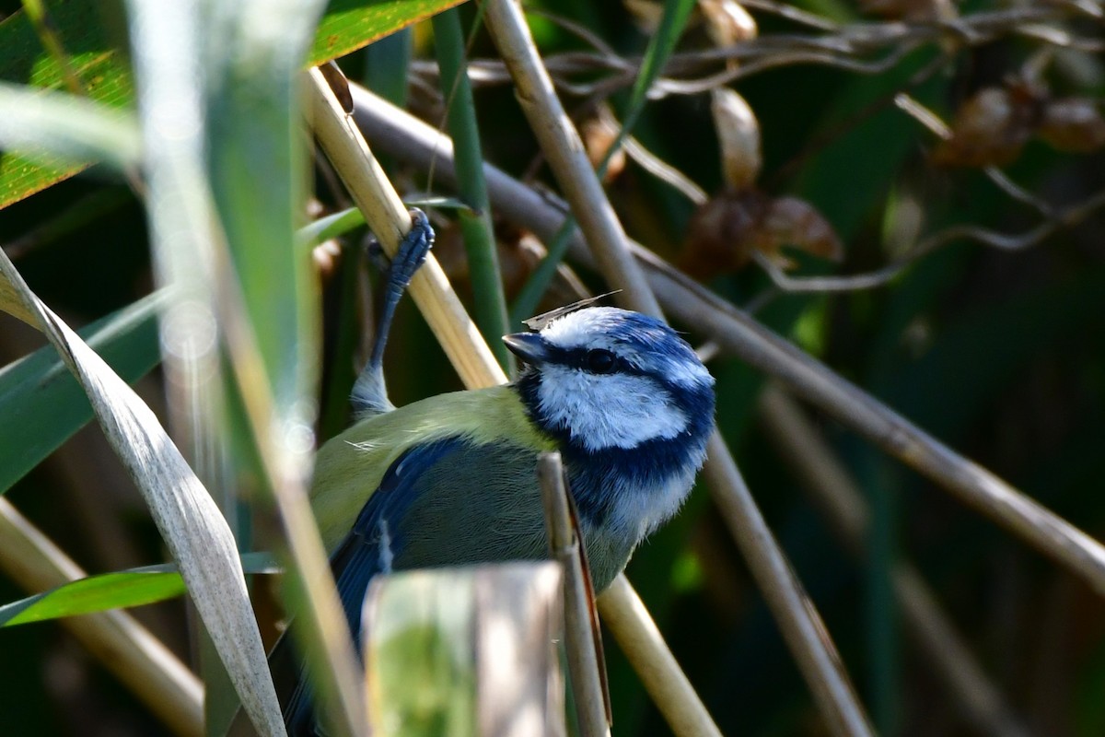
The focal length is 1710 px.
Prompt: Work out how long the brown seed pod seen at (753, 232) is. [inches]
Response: About 0.9 inches.

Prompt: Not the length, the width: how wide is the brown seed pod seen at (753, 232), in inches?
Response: About 0.4 inches.

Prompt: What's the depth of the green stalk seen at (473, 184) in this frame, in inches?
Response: About 8.7 inches.

